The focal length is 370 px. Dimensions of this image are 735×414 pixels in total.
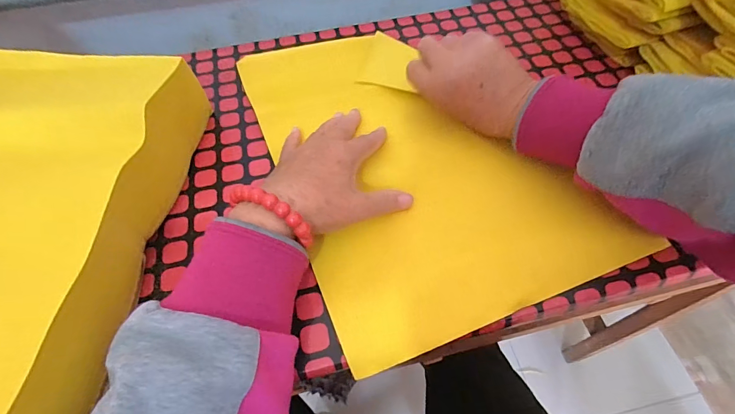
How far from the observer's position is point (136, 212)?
0.937 ft

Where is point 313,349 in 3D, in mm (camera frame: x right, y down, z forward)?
(-39, 103, 270)

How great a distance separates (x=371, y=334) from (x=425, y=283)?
59 mm

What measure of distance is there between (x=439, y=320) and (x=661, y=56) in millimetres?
341

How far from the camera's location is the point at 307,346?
27.1 cm

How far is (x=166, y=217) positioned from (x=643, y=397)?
1165 mm

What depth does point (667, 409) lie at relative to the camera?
921 mm

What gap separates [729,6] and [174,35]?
2.136 feet

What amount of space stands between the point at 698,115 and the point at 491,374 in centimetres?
45.5

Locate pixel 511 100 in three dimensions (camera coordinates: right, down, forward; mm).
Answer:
(123, -91, 319)

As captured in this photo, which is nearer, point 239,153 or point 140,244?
point 140,244

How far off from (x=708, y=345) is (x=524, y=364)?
40.5cm

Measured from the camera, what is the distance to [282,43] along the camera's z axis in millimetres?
483

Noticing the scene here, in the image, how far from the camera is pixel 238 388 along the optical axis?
0.675ft

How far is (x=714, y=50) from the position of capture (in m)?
0.313

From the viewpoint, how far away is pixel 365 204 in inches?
11.76

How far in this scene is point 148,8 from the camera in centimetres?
54.0

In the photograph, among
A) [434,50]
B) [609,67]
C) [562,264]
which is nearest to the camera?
[562,264]

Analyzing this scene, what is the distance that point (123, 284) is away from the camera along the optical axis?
272 mm

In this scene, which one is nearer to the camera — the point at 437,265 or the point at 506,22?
the point at 437,265

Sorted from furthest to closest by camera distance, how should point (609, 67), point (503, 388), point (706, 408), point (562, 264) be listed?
point (706, 408) → point (503, 388) → point (609, 67) → point (562, 264)

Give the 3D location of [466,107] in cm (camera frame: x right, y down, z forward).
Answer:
(9.0, -8.9, 33.6)

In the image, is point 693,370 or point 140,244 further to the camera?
point 693,370
